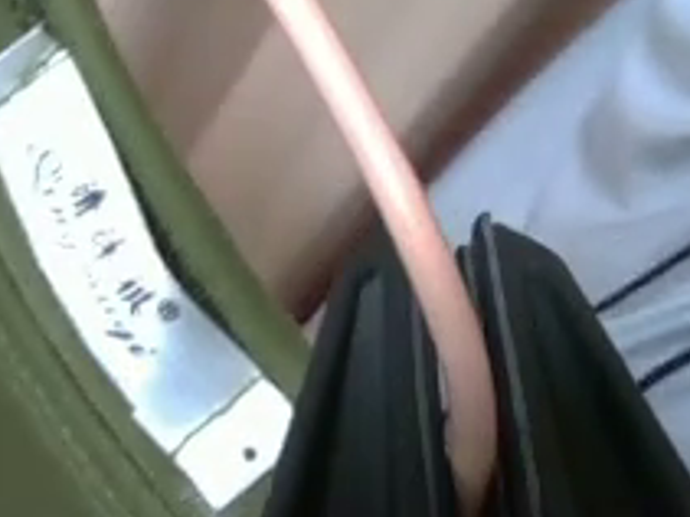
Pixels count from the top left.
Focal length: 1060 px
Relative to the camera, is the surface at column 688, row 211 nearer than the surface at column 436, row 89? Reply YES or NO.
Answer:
YES
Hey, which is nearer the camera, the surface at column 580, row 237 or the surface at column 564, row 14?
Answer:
The surface at column 580, row 237
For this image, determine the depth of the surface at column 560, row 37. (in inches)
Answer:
About 25.0 inches
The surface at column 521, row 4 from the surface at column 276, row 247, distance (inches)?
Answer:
About 12.1 inches
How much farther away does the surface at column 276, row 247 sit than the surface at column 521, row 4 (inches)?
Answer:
About 9.1 inches
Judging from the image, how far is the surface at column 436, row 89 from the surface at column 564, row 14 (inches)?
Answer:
About 3.5 inches
